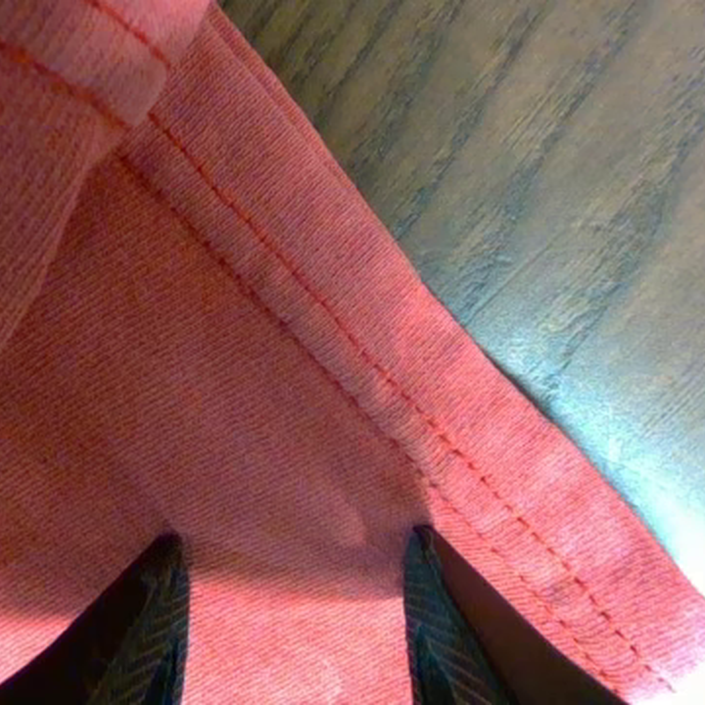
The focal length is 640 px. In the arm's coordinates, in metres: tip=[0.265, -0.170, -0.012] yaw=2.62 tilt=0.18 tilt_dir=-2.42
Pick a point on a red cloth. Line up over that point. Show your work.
Red cloth: pixel (63, 353)
Where the gripper would land: (287, 576)
Offset right in the picture: about -0.031 m
Offset up in the picture: about 0.035 m
Picture right, in the arm's axes = (cos(yaw), sin(yaw)) = (cos(2.62), sin(2.62)) = (-0.867, 0.498)
Picture up, in the arm's axes = (-sin(yaw), cos(yaw)) = (-0.498, -0.867)
Move = offset right * picture right + offset up * picture up = -0.031 * (-0.867, 0.498) + 0.035 * (-0.498, -0.867) = (0.009, -0.046) m
Target = tip + move = (0.265, -0.170) + (0.009, -0.046) = (0.274, -0.216) m
Distance to move = sqrt(0.009^2 + (-0.046)^2) = 0.047 m
Lined up before moving (within 0.02 m)? 0.047 >= 0.02, so no
